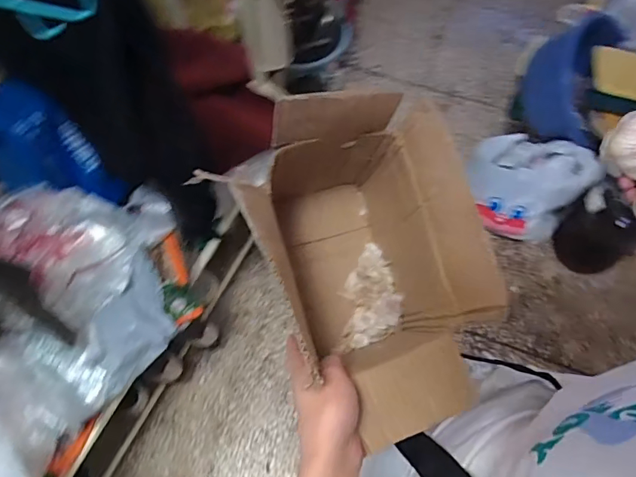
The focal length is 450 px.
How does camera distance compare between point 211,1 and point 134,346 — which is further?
point 211,1

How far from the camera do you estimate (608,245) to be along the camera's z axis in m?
1.38

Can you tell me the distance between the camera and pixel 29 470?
0.77 m

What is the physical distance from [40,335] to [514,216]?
1.34m

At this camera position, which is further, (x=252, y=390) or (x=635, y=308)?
(x=635, y=308)

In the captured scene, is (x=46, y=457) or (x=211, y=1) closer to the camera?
(x=46, y=457)

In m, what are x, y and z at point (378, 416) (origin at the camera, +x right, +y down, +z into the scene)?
(0.049, 0.145, 0.368)

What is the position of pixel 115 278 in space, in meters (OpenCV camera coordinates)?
(-0.429, 0.085, 0.955)

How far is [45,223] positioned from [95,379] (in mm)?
367

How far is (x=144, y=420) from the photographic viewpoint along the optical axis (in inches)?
48.48

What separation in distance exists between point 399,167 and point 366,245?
0.433 ft

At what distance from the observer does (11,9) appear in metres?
0.39

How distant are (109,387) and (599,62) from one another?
61.16 inches

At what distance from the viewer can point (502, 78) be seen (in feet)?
6.68

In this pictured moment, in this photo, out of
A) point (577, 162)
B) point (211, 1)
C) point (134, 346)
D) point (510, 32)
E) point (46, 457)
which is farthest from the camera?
point (510, 32)

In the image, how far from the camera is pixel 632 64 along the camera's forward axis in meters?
1.36

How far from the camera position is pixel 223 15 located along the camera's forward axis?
4.160ft

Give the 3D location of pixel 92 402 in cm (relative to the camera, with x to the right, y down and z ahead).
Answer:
(-44.9, 32.7, 90.1)

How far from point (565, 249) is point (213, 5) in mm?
1279

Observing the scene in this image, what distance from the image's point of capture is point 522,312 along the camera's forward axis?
1.45 m

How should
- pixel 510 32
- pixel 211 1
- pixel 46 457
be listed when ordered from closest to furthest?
pixel 46 457, pixel 211 1, pixel 510 32

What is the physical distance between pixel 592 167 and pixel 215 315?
123.0 centimetres

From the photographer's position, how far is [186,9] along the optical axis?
1.18m
